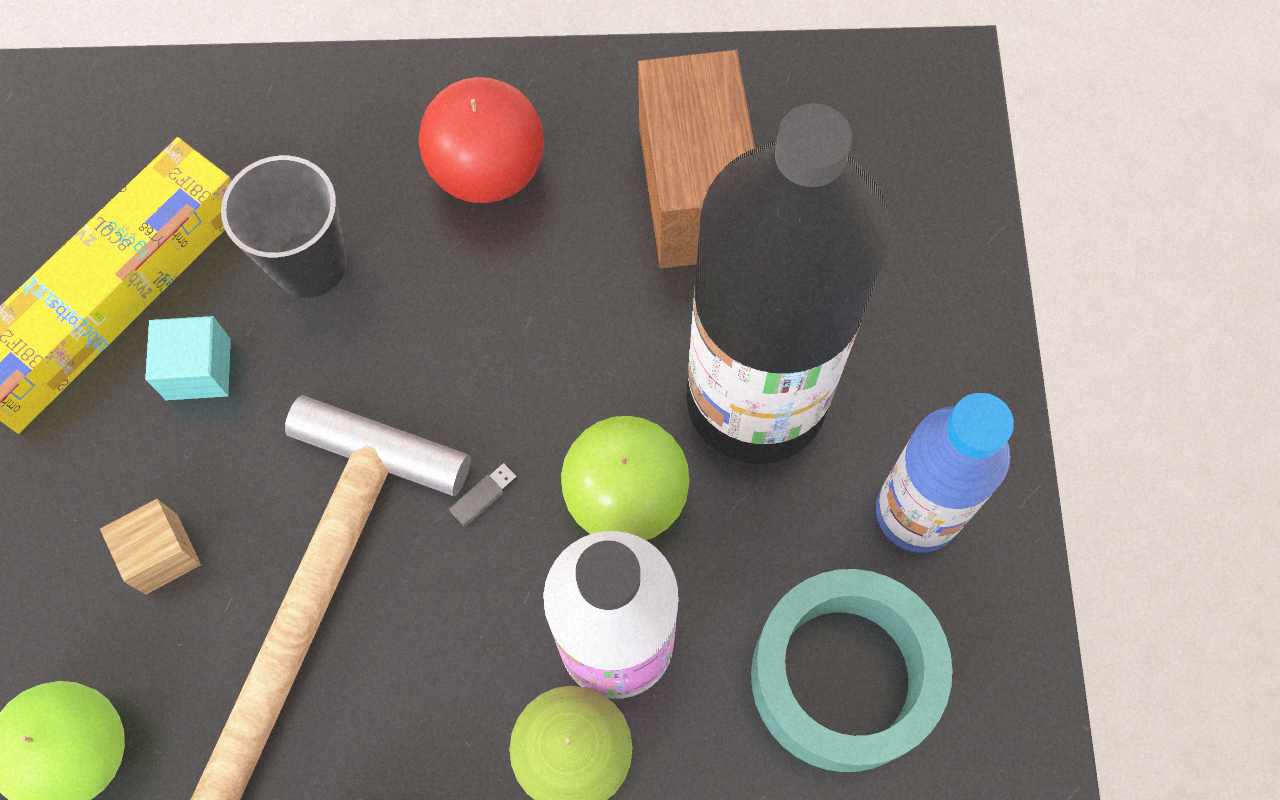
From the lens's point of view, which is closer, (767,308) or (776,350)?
(767,308)

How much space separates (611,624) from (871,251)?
0.696 feet

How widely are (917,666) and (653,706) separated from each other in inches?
5.97

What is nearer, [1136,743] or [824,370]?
[824,370]

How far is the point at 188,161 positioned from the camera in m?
0.85

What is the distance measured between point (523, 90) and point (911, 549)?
1.315ft

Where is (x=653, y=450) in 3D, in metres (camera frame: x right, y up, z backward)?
(0.008, -0.028, -0.761)

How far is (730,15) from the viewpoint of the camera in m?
1.95

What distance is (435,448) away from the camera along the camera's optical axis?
80.5 cm

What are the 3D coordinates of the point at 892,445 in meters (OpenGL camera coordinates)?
(0.155, -0.028, -0.830)

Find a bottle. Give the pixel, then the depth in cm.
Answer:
[613, 612], 63.5 cm

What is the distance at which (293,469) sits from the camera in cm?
82.7

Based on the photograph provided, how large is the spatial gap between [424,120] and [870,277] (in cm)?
35.5

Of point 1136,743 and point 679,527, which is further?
point 1136,743

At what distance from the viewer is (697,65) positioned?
2.723 ft

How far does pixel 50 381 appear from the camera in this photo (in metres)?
0.83

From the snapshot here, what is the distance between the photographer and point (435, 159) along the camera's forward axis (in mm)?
838

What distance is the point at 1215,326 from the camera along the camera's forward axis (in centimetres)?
178.4
